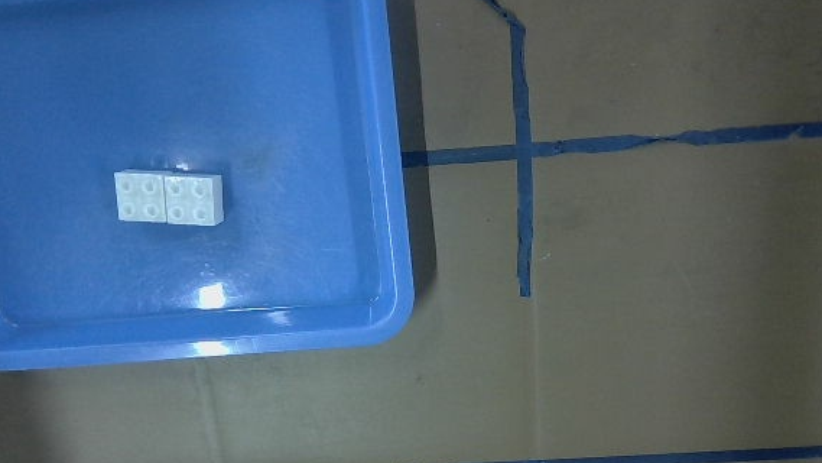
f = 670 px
Prompt: Does the block near (194, 194) fit in 80 millimetres of space side to side?
Response: yes

Prompt: Work out how far the blue tray near (241, 71) is from the block near (194, 194).
Response: 87 millimetres

